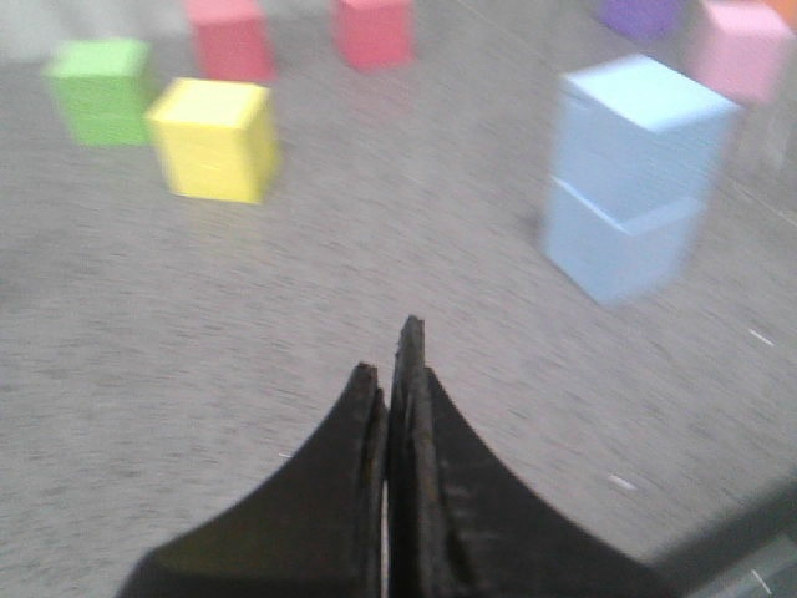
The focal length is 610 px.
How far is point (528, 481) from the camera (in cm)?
28.8
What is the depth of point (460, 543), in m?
0.063
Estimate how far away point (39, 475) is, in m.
0.290
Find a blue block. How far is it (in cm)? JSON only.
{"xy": [618, 261], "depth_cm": 34.9}
